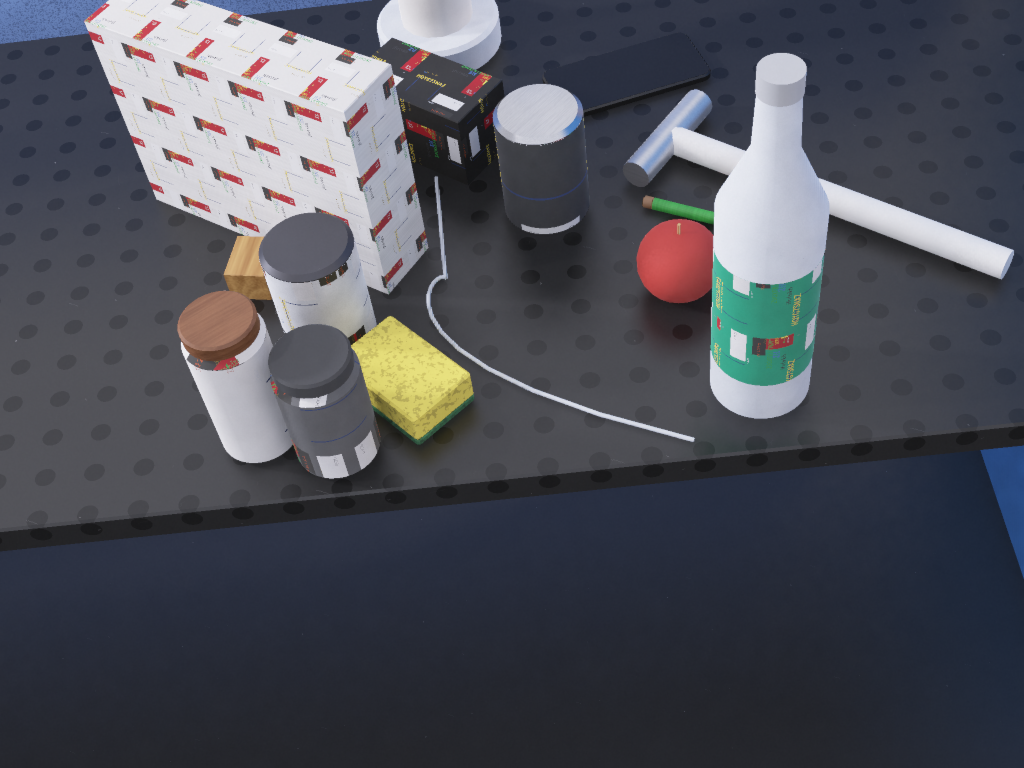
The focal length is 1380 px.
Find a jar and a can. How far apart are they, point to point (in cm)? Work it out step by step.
Jar: at (234, 374), depth ≈ 97.4 cm
Can: at (317, 275), depth ≈ 103.2 cm
Gap across the image ≈ 9.0 cm
Depth gap = 103.2 - 97.4 = 5.8 cm
Distance = √(gap across the image² + depth gap²) = √(9.0² + 5.8²) = 10.7 cm
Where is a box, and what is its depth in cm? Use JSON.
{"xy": [444, 110], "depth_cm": 118.9}
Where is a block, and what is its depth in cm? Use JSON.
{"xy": [247, 269], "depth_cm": 115.2}
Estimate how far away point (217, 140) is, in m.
1.13
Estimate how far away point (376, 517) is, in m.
1.83
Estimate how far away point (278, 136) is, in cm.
107.6
